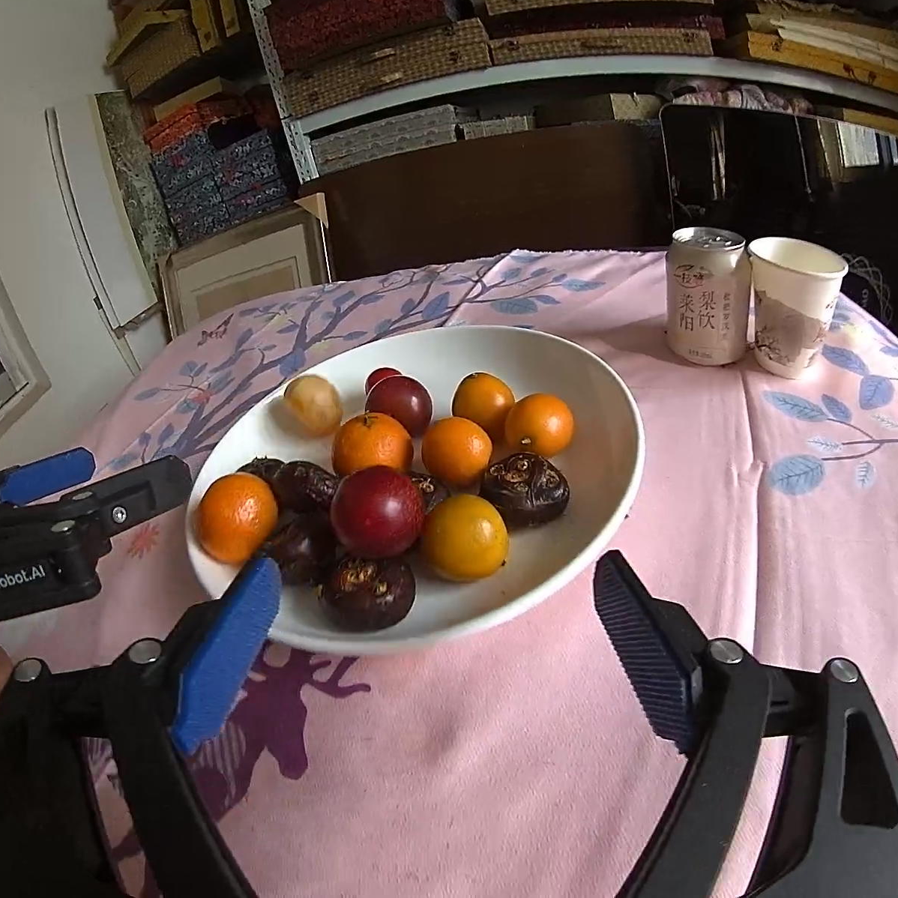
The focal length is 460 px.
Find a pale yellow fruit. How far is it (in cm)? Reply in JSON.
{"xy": [313, 405], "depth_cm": 29.9}
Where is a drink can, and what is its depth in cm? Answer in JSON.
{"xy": [707, 295], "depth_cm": 25.9}
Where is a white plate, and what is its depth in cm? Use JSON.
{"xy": [594, 389], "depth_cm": 25.7}
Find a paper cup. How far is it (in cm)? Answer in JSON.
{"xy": [792, 306], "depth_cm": 22.1}
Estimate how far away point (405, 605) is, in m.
0.178
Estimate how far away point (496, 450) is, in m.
0.251
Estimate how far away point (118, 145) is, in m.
1.025
